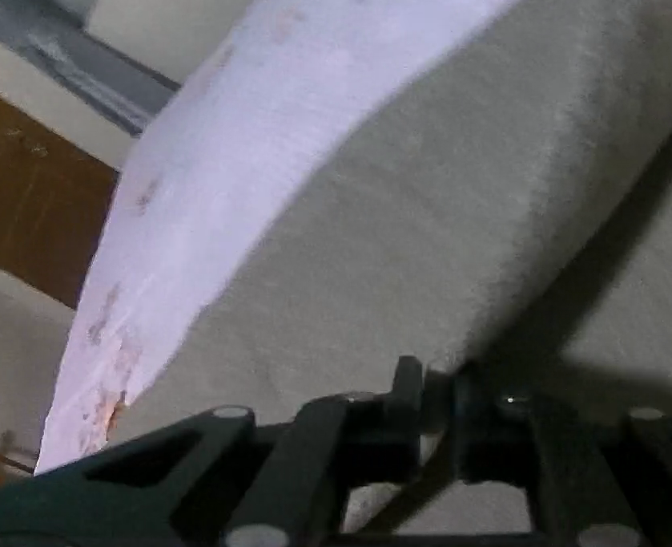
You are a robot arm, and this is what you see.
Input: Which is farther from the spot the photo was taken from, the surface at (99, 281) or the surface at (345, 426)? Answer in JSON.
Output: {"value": "surface at (99, 281)"}
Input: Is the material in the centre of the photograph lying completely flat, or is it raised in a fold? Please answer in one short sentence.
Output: The material is raised in a fold.
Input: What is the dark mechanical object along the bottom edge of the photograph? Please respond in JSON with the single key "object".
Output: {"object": "gripper"}
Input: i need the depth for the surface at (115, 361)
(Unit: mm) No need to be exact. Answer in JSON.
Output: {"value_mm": 670}
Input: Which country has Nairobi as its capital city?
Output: Kenya
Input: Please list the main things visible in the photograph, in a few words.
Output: Grey fabric, pale patterned surface, brown panel, dark gripper
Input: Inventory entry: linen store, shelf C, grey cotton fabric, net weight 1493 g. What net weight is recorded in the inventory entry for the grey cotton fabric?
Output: 1493 g
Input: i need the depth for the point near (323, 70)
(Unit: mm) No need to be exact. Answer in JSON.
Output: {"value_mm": 478}
